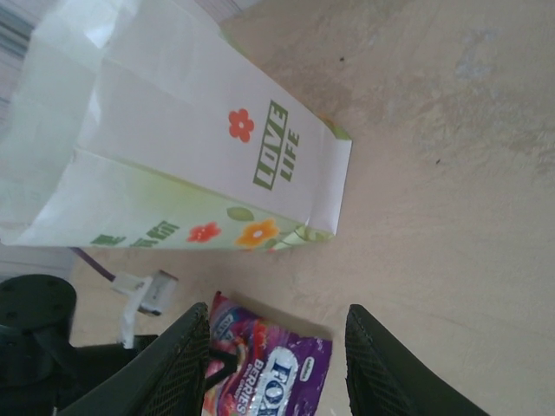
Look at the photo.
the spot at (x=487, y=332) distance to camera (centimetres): 26
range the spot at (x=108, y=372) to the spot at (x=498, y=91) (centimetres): 42
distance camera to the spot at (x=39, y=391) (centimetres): 26
